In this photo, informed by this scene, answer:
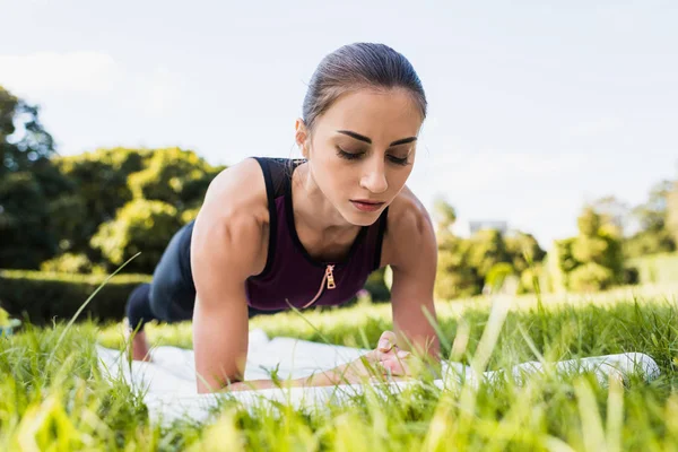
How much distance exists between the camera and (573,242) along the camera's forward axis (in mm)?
14984

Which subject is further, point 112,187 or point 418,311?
point 112,187

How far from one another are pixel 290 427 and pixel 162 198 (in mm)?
27530

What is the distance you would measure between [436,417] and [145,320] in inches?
144

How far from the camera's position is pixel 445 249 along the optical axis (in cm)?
1731

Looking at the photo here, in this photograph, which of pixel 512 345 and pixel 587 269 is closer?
pixel 512 345

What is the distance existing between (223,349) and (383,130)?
1033 millimetres

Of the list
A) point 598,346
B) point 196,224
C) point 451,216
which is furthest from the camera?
point 451,216

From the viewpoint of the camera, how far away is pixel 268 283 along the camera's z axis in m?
2.90

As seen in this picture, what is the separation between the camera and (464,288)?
1719cm

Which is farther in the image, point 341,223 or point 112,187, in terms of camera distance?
point 112,187

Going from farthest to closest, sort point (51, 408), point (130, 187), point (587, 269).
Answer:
point (130, 187), point (587, 269), point (51, 408)

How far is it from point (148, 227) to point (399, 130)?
23.3 metres

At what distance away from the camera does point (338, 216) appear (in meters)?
2.60

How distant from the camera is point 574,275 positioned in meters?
14.7

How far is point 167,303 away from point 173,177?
81.7 feet

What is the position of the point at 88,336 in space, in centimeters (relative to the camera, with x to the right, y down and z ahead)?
(-102, 45, 238)

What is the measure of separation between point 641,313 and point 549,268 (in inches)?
555

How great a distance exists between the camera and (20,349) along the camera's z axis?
1.99 metres

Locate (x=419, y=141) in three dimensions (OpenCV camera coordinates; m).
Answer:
(0.34, -0.35, 2.44)

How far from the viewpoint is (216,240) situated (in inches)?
94.3

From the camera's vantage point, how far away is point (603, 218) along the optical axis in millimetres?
16562

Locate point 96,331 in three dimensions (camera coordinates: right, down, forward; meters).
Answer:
(-1.11, 0.48, 2.68)
